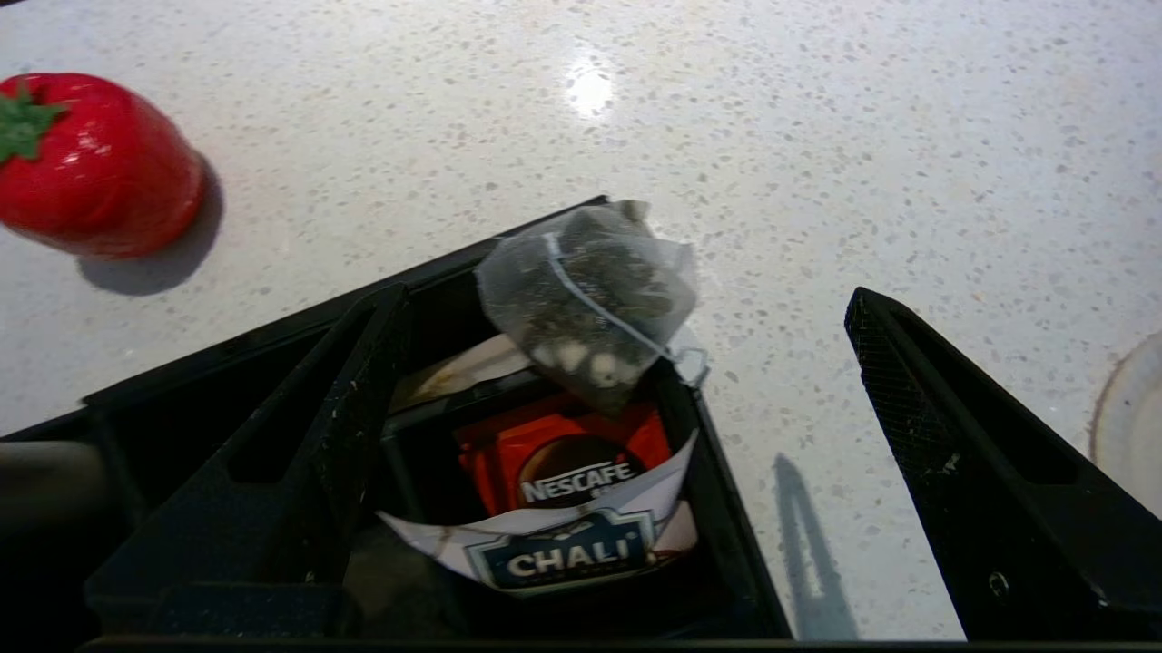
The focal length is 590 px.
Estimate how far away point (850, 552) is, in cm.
22.8
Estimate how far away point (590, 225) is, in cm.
14.4
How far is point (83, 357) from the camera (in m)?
0.278
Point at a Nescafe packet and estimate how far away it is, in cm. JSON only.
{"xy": [546, 454], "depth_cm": 17.0}
